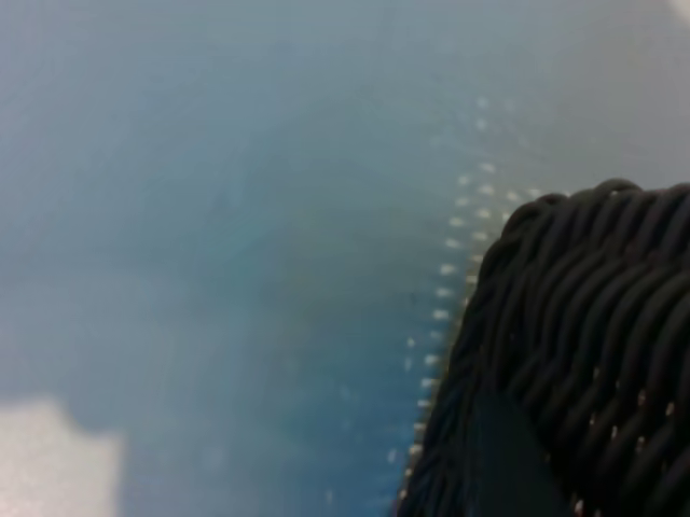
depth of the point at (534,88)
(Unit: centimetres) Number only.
12
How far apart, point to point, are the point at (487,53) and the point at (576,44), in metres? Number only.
0.03
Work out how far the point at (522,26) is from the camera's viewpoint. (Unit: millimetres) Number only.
113
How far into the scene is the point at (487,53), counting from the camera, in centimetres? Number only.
11
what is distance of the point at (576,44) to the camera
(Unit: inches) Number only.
5
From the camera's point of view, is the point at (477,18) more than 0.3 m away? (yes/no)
No.
